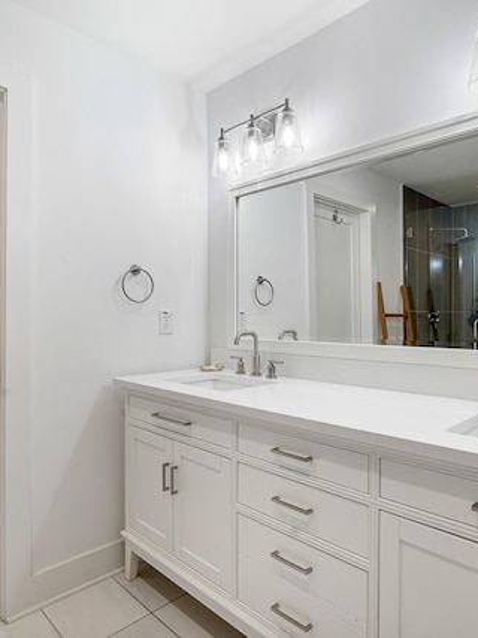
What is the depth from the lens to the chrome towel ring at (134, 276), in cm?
217.7
